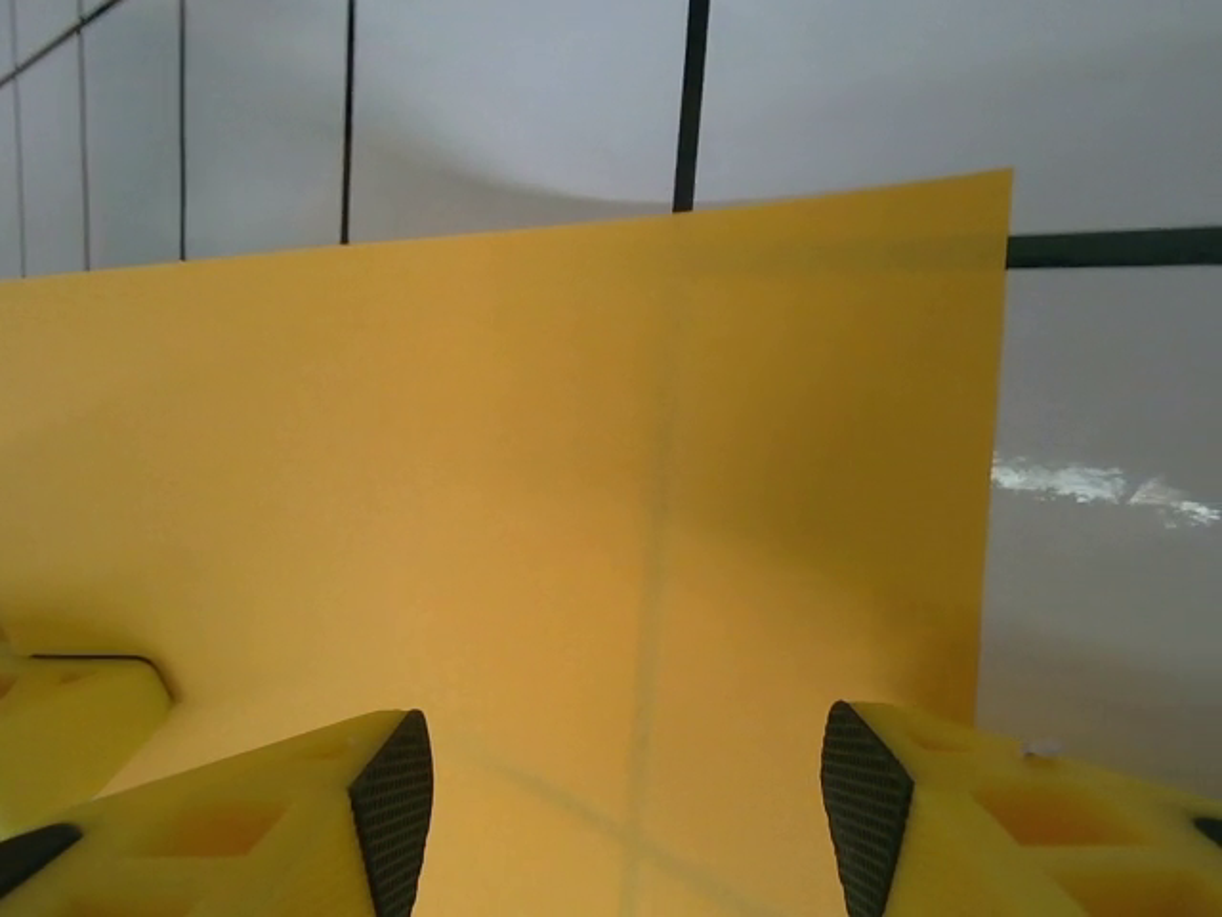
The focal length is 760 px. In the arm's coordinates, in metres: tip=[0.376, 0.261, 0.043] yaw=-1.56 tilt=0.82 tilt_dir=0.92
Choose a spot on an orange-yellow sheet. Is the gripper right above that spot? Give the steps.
Orange-yellow sheet: pixel (617, 495)
Going straight down, the gripper lands at: (751, 688)
Offset right in the image: about -0.025 m
Offset up in the image: about 0.029 m
Image right, in the arm's axes = (cos(yaw), sin(yaw)) = (cos(-1.56), sin(-1.56)) = (0.011, -1.000)
Image up, in the arm's axes = (-sin(yaw), cos(yaw)) = (1.000, 0.011)
Move = offset right * image right + offset up * image up = -0.025 * (0.011, -1.000) + 0.029 * (1.000, 0.011) = (0.029, 0.025) m
Goal = tip + move = (0.376, 0.261) + (0.029, 0.025) = (0.405, 0.286) m
Length of the move = sqrt(0.029^2 + 0.025^2) = 0.038 m
Lined up (within 0.02 m)? 0.038 >= 0.02, so no
